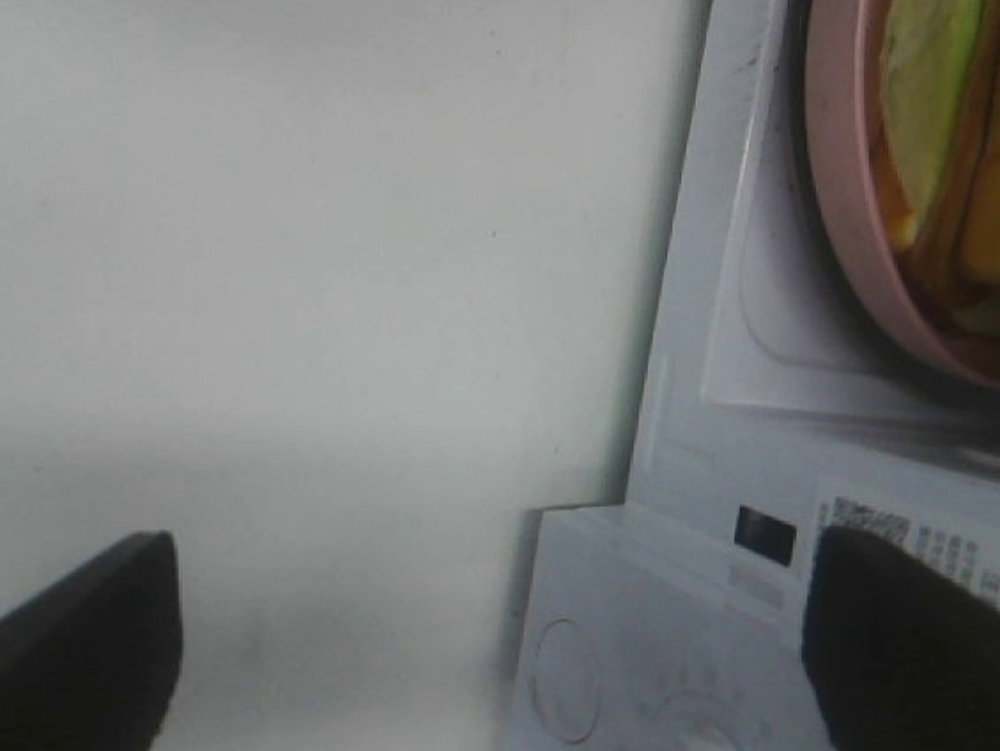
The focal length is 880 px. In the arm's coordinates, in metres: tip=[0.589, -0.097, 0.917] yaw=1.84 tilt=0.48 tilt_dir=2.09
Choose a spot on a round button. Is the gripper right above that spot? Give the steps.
Round button: pixel (569, 689)
Going straight down, the gripper lands at: (228, 343)
Gap right in the image ≈ 0.088 m
Gap up in the image ≈ -0.110 m
Image right, in the arm's axes = (cos(yaw), sin(yaw)) = (cos(1.84), sin(1.84)) = (-0.266, 0.964)
Image up, in the arm's axes = (-sin(yaw), cos(yaw)) = (-0.964, -0.266)
Move = gap right · image right + gap up · image up = 0.088 · (-0.266, 0.964) + (-0.110) · (-0.964, -0.266) = (0.083, 0.114) m
Target = tip + move = (0.589, -0.097) + (0.083, 0.114) = (0.672, 0.017) m
Length of the move = √(0.083² + 0.114²) = 0.141 m
Lined up (within 0.02 m)? 0.141 ≥ 0.02, so no
